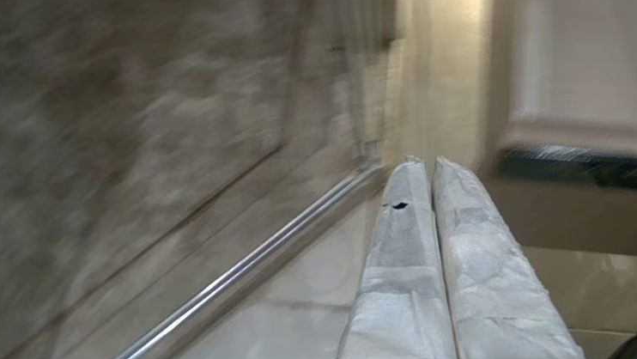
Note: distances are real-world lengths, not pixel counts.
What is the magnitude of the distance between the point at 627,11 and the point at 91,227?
23.51 inches

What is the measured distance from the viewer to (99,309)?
0.627 meters

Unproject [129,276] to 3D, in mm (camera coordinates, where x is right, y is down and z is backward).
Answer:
(-212, 108, -635)

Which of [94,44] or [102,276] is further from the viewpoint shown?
[94,44]

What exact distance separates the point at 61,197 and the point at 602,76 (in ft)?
1.932

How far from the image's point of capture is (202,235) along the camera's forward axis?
2.115 ft

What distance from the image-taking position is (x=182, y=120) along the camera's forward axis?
0.691 meters

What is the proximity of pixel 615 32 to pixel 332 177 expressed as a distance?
32.8 cm

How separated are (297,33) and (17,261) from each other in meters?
0.423

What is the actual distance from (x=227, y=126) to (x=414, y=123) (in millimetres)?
229

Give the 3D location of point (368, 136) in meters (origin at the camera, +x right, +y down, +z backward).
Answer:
(0.057, -0.050, -0.657)

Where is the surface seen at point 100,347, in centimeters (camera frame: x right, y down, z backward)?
(-23.3, 18.0, -60.7)

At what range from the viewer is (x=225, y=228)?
2.099 feet

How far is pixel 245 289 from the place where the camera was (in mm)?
621

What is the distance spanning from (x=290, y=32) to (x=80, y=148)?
0.957ft

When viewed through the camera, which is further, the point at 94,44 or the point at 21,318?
the point at 94,44

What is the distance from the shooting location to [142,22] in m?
0.738

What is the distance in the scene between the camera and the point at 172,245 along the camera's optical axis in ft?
2.105

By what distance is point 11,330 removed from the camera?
63.0cm

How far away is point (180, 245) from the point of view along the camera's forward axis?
2.106 feet

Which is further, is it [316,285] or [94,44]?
[94,44]
